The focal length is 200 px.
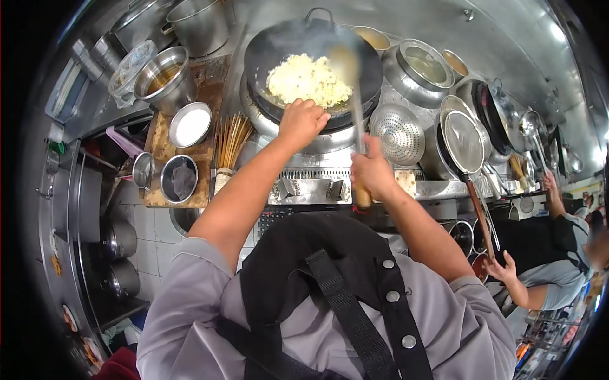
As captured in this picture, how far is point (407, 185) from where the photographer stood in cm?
58.8

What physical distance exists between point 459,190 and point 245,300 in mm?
870

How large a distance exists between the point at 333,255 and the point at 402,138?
2.080 ft

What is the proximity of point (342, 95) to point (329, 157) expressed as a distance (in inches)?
19.85

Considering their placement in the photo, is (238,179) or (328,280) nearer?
(328,280)

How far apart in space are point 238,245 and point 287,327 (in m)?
0.17

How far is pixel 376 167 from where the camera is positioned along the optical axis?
345 millimetres

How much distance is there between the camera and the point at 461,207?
156.6cm

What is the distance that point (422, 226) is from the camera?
1.015 feet

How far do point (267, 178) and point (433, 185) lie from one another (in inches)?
24.32

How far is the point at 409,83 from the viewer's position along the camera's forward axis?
71.5 cm

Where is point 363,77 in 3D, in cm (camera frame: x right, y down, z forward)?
(12.3, -32.7, 51.0)

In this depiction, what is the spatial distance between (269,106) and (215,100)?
244mm

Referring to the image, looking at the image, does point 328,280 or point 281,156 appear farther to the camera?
point 281,156

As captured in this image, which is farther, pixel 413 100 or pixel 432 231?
pixel 413 100

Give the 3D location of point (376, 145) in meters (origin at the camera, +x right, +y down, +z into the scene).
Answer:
(0.110, -0.084, 0.382)

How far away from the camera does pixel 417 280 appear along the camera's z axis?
0.19 m

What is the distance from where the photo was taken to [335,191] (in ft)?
1.99

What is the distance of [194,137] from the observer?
0.49 metres

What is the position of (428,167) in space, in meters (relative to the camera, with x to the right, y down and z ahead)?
(0.435, -0.079, 0.714)

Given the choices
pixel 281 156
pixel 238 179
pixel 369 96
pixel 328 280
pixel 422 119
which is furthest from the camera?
pixel 422 119

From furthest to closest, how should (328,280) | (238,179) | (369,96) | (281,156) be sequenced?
1. (369,96)
2. (281,156)
3. (238,179)
4. (328,280)

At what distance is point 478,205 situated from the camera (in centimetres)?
50.5
